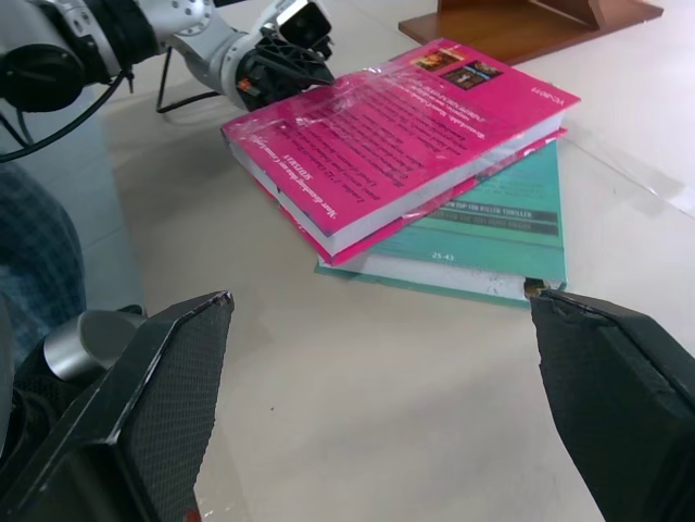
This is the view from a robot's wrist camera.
Operator: Let me know whether the point at [601, 182] is farther from the camera than 0.8 m.
Robot: nope
Operator: Which one is closer to the lens, the point at [251, 348] or the point at [182, 28], in this image?
Robot: the point at [251, 348]
Operator: How far into the scene is the point at [264, 498], counting from the camera in m? Roughly is fine.
Robot: around 0.22 m
Operator: Which one's nearer, the point at [190, 150] or the point at [432, 401]?
Robot: the point at [432, 401]
Operator: does the point at [39, 83] exceed 0.7 m in distance from the camera
Robot: nope
Operator: I need the actual distance from the point at [264, 498] to the point at [190, 150], not the on-screen one. I need it in m. Roughly is fine.
Robot: around 0.33 m
Operator: What distance separates the point at [601, 182] from the point at [432, 401] in m? Roughly is fine.
Robot: around 0.23 m
